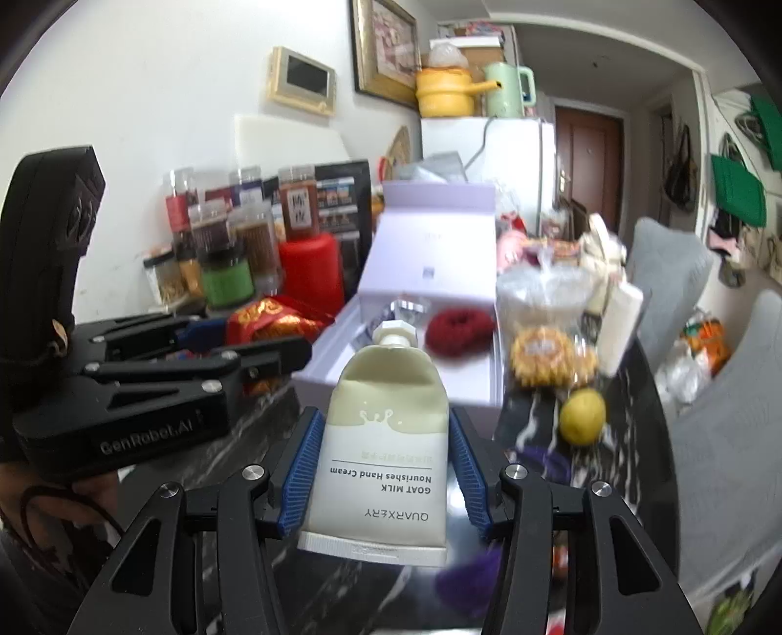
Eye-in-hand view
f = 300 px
Q: Out of the red scrunchie near x=460, y=330 and the open white box near x=432, y=244, which is closer in?
A: red scrunchie
Q: How wide do my fingers need to spread to hold the red scrunchie near x=460, y=330 (inches)? Just the number.
A: 3.7
Q: How far from the camera would you say the hand-cream tube near x=381, y=440 is (inches)? Just the number.
A: 4.2
